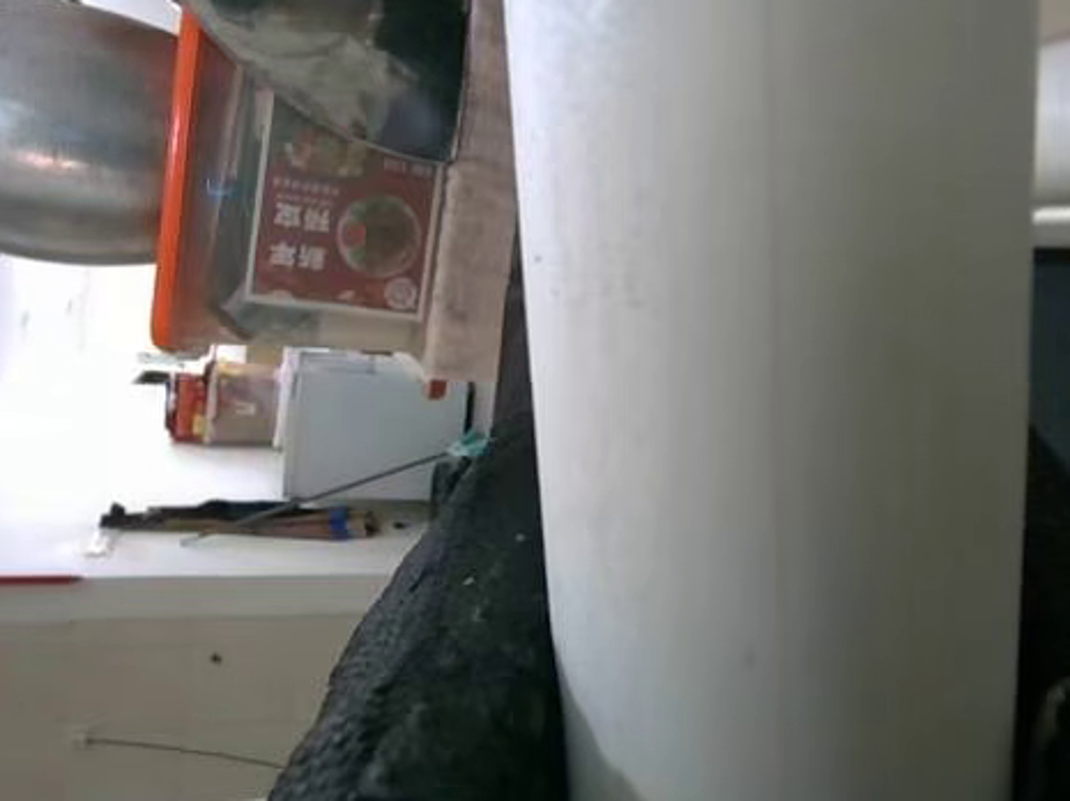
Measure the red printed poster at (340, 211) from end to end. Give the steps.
Actual size ≈ 16.7 cm
Opposite edges: (259, 201), (430, 222)
Size in the image = √((430 − 259)² + (222 − 201)²) = 172 px
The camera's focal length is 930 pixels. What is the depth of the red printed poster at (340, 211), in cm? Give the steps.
Distance = focal length × actual size ÷ size in the image = 930 × 16.7 ÷ 172 = 90.3 cm
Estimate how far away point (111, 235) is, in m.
0.916
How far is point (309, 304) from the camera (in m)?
0.949
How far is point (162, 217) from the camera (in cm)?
89.2
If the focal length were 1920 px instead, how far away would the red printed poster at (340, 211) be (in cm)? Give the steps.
Distance = focal length × actual size ÷ size in the image = 1920 × 16.7 ÷ 172 = 186.4 cm
